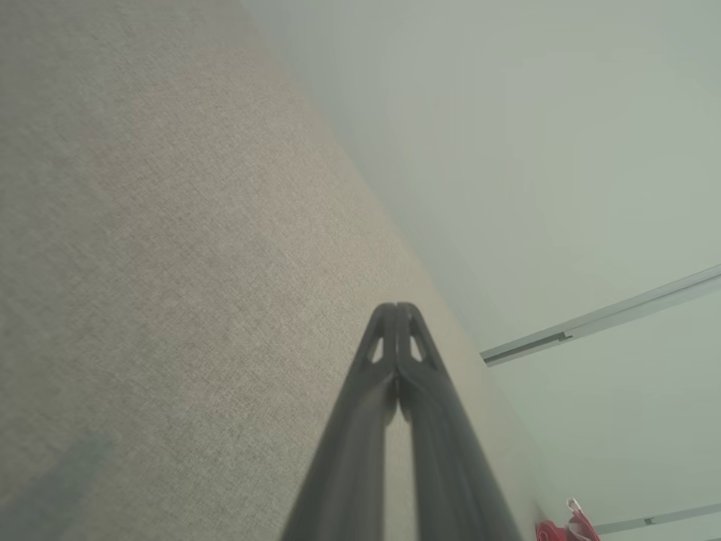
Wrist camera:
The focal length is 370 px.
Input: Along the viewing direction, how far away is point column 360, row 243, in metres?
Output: 0.377
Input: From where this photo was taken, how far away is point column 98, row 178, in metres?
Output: 0.186
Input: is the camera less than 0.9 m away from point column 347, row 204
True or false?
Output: True.
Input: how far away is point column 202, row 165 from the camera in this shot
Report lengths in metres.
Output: 0.243
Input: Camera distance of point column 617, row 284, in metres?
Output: 0.830
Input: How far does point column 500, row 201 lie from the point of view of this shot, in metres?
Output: 0.798
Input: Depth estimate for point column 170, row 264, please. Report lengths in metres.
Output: 0.196
